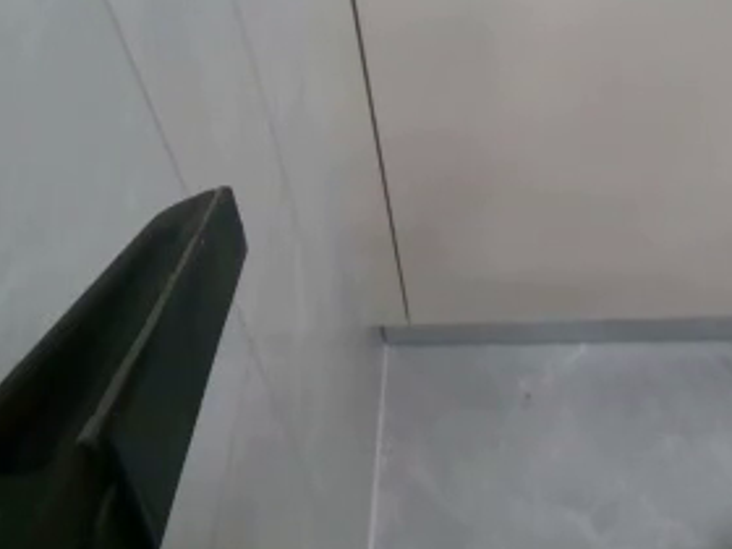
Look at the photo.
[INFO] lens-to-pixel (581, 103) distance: 20 inches.
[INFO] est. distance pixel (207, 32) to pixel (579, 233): 15 inches.
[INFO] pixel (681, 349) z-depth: 31 inches.
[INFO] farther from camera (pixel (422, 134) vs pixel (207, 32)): Pixel (422, 134).
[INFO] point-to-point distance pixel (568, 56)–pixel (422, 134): 4 inches.
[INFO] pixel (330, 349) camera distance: 22 inches.
